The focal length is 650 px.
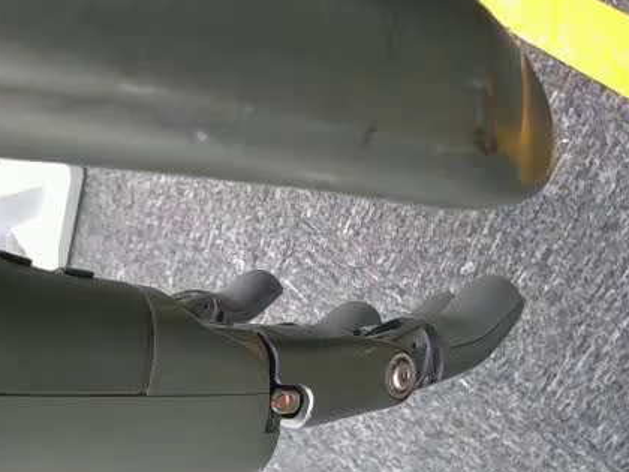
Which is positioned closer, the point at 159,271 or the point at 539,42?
the point at 539,42

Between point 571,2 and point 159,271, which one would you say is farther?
point 159,271

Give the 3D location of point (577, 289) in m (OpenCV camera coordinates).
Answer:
(0.239, 0.049, 0.577)

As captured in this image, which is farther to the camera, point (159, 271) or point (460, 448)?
point (159, 271)

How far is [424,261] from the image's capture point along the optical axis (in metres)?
0.682

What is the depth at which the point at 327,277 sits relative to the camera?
2.551ft

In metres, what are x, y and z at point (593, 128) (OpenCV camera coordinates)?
(0.241, -0.093, 0.544)

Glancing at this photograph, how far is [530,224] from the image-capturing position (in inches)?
23.48

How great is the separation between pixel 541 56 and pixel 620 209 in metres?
0.152

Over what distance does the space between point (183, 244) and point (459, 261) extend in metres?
0.451

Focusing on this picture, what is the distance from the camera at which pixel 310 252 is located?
0.789m

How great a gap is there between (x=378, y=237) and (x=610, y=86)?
0.948 feet

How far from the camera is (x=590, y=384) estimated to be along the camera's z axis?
58.1cm

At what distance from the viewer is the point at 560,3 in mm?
546

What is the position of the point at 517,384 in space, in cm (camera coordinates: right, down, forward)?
(20.1, 14.6, 63.1)

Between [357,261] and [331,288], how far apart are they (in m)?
0.054

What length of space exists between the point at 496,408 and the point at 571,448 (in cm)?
8.0

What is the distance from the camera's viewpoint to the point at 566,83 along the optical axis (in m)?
0.553

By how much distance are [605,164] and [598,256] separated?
0.082 meters

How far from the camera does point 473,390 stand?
665 millimetres

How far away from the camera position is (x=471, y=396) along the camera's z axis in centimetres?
66.9
